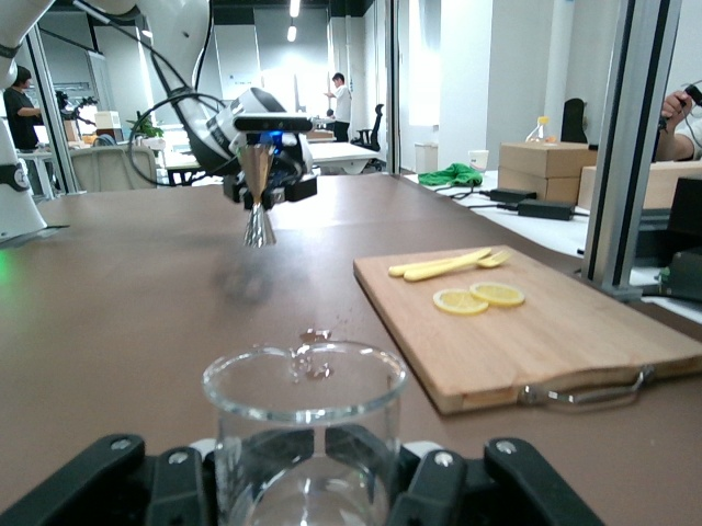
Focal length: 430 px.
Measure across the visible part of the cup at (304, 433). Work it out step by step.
Physical size ≈ 4.7 cm
Edge pixels: (218, 433), (397, 433)
Size in pixels = 397 - 218 = 179 px
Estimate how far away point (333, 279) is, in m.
0.579
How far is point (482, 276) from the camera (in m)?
0.518
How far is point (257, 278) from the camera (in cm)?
59.6
